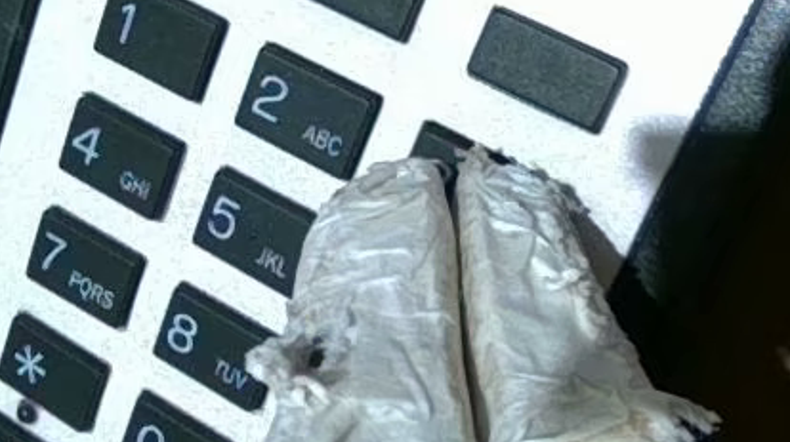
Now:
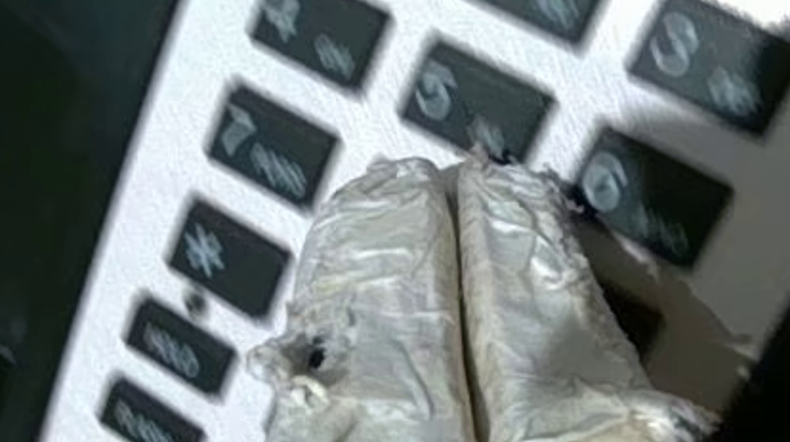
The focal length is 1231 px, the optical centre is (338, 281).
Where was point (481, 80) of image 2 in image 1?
[264, 207]
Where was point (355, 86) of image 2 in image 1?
[154, 213]
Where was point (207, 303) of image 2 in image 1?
[37, 412]
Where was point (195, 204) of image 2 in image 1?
[20, 321]
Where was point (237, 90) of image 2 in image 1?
[51, 215]
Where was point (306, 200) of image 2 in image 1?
[121, 314]
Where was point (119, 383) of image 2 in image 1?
out of view
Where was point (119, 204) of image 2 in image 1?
out of view
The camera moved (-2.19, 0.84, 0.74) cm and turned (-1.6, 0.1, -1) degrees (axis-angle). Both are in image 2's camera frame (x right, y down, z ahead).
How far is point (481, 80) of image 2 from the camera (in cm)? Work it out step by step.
Same point in image 1: (264, 207)
Lens distortion: small
Corrected for the turn = (264, 207) rotated by (1.6, -0.1, 1) degrees = (263, 171)
Disparity in x = 263 - 481 = -218 px
Pixels from centre = 263 - 338 = -75 px
Depth = (focal length × move right - pixels from centre × move ahead) / disparity = (1231 × (-2.19) - (-75) × 0.74) / (-218) = (-2695.89 - (-55.5)) / (-218) = -2640.39 / (-218) = 12.1 cm
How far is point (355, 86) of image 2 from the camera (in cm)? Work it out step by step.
Same point in image 1: (154, 213)
Lens distortion: small
Corrected for the turn = (154, 213) rotated by (1.6, -0.1, 1) degrees = (153, 175)
Disparity in x = 153 - 355 = -202 px
Pixels from centre = 153 - 338 = -185 px
Depth = (focal length × move right - pixels from centre × move ahead) / disparity = (1231 × (-2.19) - (-185) × 0.74) / (-202) = (-2695.89 - (-136.9)) / (-202) = -2558.99 / (-202) = 12.7 cm
